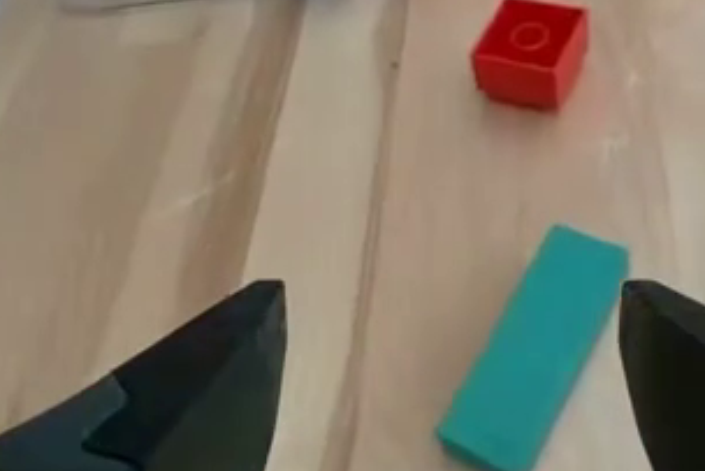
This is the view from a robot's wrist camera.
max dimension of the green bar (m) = 0.07
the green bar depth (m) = 0.20
